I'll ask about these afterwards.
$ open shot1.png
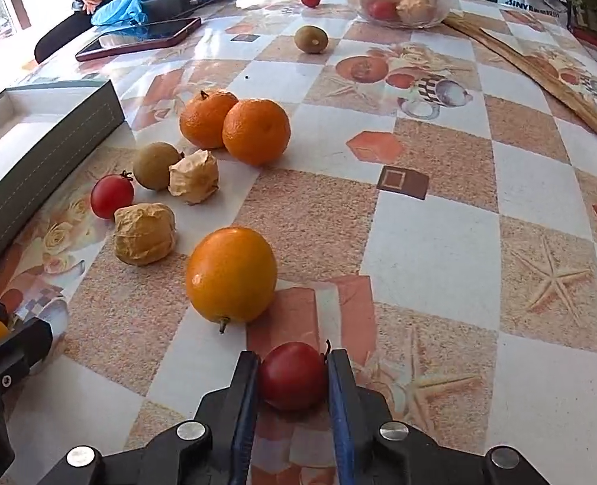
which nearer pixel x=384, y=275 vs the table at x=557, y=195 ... Pixel x=384, y=275
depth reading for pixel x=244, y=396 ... 9.1 cm
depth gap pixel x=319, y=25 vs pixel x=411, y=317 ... 19.7 cm
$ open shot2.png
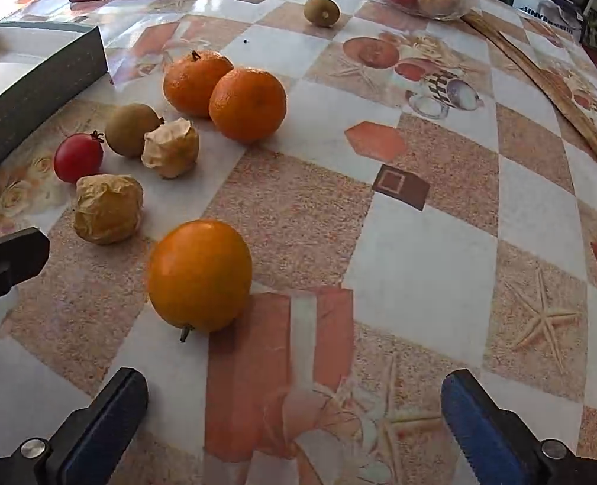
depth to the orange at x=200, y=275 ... 10.2 cm
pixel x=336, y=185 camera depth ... 16.3 cm
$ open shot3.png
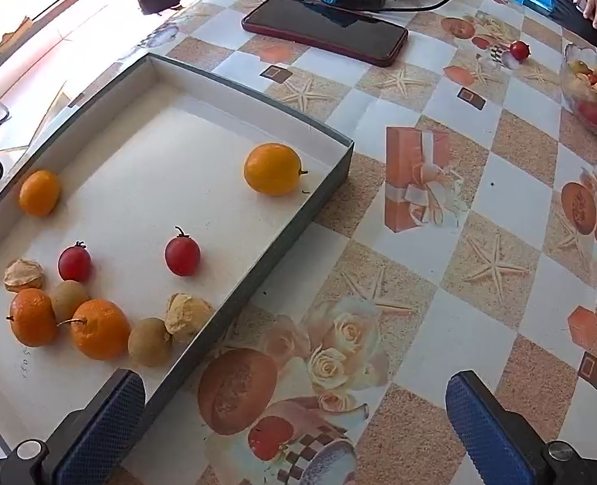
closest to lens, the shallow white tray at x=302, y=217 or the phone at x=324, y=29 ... The shallow white tray
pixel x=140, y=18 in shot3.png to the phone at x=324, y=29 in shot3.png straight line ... 148.7 cm
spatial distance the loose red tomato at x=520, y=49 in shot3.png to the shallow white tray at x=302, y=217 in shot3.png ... 32.8 cm
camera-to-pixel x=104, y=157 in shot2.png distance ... 16.1 cm
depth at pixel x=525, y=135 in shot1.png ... 20.8 cm
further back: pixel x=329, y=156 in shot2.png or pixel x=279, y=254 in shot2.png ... Pixel x=329, y=156 in shot2.png
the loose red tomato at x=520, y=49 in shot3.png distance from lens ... 30.8 cm
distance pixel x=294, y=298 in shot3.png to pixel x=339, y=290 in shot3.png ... 2.7 cm
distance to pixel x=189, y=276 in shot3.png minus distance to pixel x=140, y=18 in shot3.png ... -110.4 cm
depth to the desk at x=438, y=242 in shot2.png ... 15.1 cm
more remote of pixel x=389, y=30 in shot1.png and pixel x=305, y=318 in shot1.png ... Pixel x=389, y=30 in shot1.png
